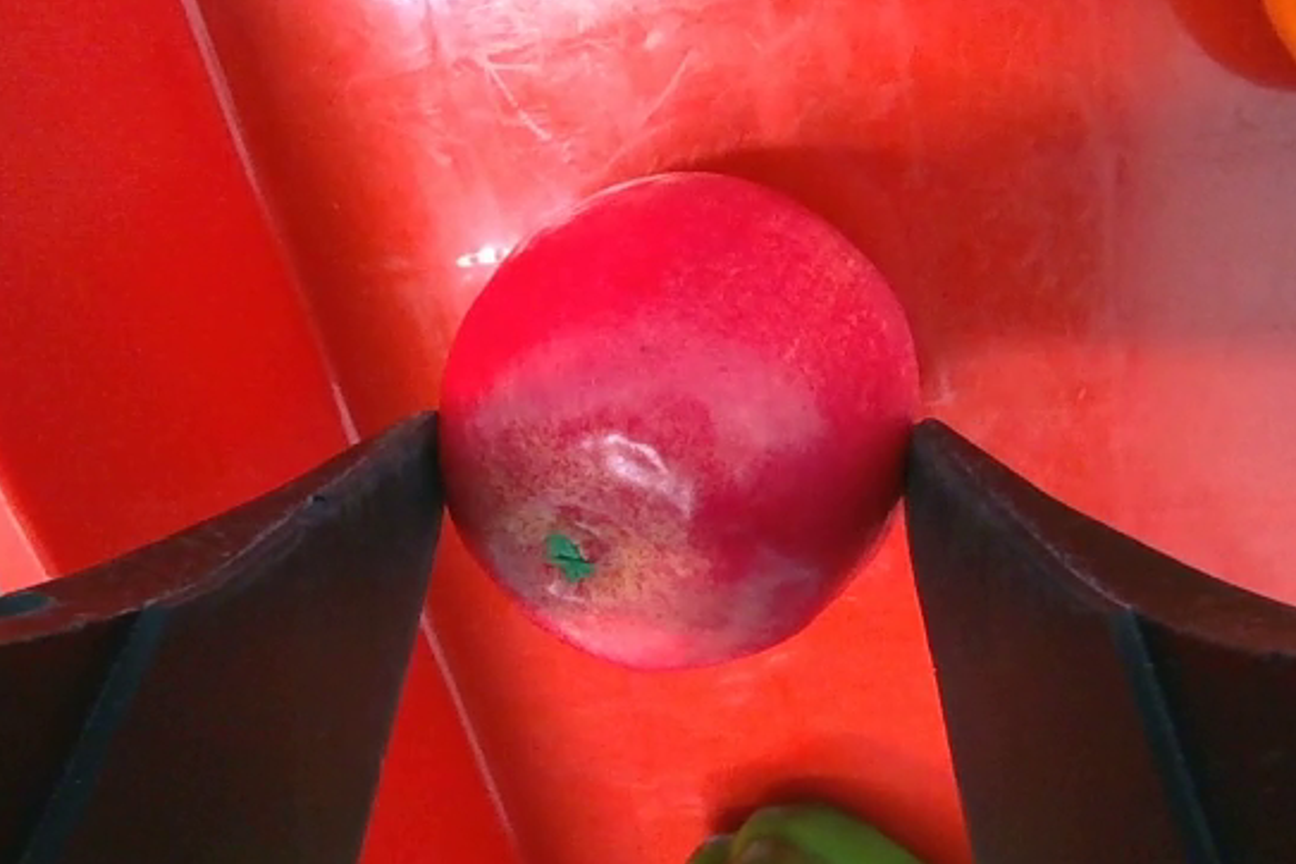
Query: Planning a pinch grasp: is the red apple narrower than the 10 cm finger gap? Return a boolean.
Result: True
